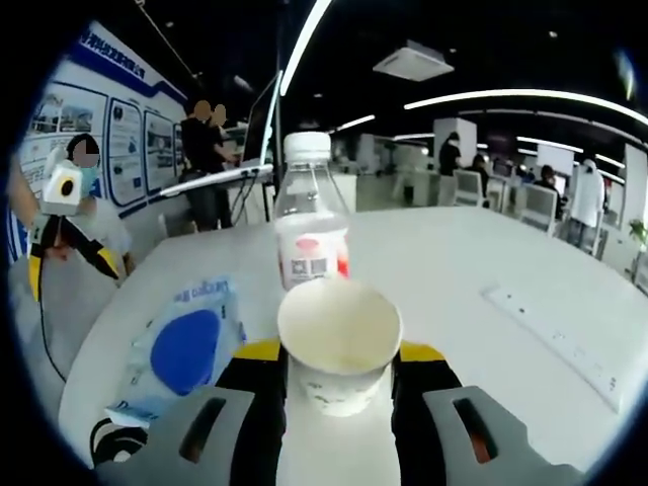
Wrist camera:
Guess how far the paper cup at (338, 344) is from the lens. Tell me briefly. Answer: It's roughly 91mm from the lens.
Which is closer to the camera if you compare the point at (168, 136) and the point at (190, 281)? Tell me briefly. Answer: the point at (190, 281)
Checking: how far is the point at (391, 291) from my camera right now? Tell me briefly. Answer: Roughly 263mm from the viewpoint.
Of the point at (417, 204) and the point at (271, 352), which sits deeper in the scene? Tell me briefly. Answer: The point at (417, 204) is further.
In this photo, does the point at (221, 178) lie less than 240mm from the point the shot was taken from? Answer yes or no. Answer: no
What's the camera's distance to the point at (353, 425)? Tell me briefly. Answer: Roughly 109mm from the viewpoint.
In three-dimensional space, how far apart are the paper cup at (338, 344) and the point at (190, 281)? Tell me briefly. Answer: 293mm
